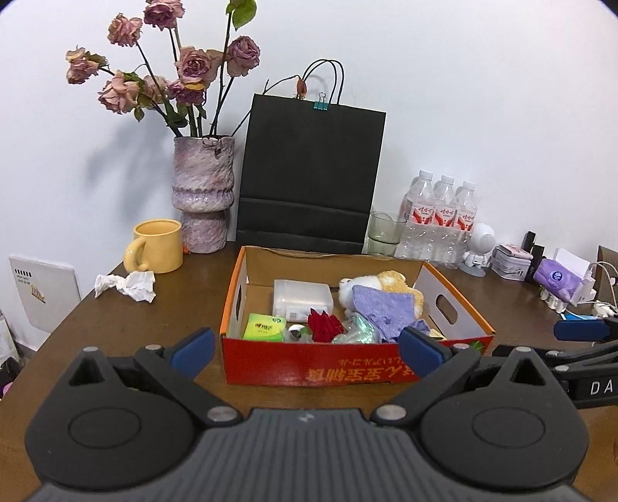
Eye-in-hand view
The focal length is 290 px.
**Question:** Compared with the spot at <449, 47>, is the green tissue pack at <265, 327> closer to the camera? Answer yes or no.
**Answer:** yes

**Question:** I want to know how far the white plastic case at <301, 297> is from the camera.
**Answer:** 0.401 m

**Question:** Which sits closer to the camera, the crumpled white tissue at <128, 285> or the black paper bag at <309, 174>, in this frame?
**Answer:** the crumpled white tissue

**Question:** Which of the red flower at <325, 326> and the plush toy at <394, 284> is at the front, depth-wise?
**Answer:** the red flower

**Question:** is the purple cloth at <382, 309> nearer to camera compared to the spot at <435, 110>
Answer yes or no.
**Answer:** yes

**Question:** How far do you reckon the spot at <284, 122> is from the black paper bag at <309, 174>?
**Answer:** 0.109 m

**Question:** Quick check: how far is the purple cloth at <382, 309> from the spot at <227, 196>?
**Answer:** 0.371 m

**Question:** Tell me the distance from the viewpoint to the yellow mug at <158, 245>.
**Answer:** 0.462 m

